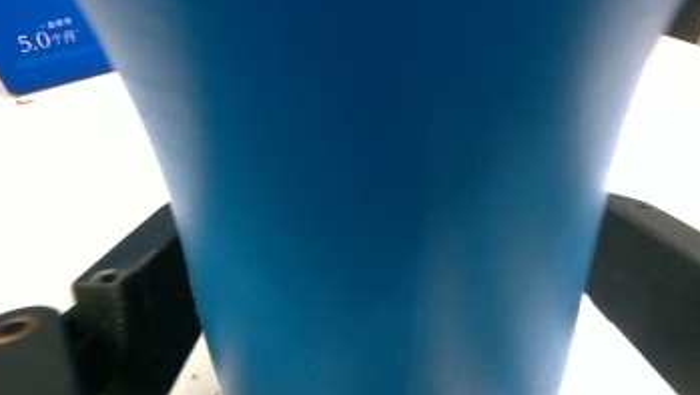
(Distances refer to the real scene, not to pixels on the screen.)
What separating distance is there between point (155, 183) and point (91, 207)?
0.03 meters

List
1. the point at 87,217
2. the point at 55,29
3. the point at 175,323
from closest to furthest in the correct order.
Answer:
the point at 175,323 → the point at 87,217 → the point at 55,29

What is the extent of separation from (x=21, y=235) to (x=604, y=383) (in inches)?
8.99

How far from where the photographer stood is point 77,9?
27.4 cm

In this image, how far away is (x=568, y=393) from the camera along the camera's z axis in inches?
4.98

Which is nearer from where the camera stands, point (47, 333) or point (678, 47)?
point (47, 333)

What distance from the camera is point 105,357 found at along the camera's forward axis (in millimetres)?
68

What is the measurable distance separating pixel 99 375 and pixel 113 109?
23.9cm

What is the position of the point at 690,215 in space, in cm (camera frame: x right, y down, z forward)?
(14.0, 0.7, 17.4)

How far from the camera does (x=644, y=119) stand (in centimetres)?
22.7

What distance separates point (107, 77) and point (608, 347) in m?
0.33

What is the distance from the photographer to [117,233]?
0.19 meters

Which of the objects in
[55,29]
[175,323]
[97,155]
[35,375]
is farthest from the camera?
[55,29]

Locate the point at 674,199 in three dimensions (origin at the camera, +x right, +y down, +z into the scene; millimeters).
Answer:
(139, 1, 182)

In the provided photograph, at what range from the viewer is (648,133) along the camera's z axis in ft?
0.71

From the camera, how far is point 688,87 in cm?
24.7

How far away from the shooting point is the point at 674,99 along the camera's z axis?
239 millimetres

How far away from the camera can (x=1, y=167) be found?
0.746 ft

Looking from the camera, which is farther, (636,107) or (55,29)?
(55,29)

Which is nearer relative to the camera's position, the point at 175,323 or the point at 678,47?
the point at 175,323

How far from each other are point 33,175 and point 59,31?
11.2 centimetres

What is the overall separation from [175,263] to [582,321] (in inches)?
5.09

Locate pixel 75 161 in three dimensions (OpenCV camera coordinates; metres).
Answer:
(-0.142, -0.019, 0.228)
